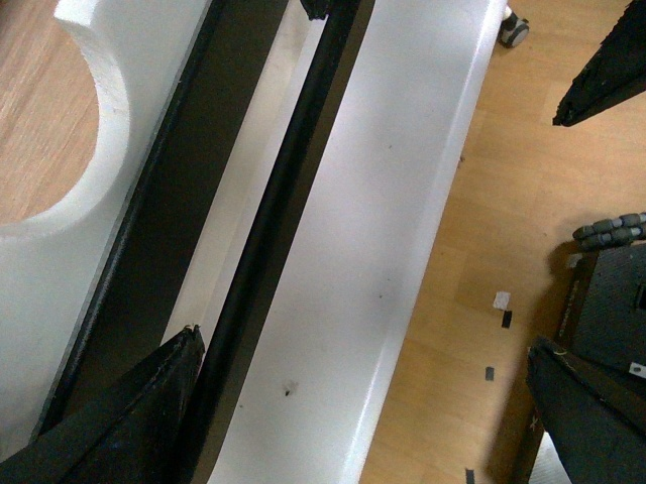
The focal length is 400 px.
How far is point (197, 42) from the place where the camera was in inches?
3.98

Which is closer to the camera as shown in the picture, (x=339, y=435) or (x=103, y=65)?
(x=103, y=65)

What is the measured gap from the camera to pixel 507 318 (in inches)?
35.86

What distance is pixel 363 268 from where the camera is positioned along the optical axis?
0.27m

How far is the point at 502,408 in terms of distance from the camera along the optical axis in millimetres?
883

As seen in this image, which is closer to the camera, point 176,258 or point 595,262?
point 176,258

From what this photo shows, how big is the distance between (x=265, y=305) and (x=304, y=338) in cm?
17.2

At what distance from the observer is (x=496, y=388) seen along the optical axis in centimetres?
89.2

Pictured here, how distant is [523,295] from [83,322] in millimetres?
971

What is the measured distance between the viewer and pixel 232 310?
92mm

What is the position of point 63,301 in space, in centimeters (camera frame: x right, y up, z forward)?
(-5.7, -1.2, 8.8)

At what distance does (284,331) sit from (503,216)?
82.7cm

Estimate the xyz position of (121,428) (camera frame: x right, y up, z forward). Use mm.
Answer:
(-34, -31, 68)

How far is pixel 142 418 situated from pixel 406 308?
0.668ft

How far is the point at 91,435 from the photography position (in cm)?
6.4

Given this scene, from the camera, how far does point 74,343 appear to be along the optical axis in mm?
94

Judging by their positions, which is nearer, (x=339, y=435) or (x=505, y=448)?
(x=339, y=435)

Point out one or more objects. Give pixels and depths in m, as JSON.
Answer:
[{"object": "long black bar handle", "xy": [273, 222], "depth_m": 0.094}, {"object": "semicircular notch", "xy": [56, 242], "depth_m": 0.082}]
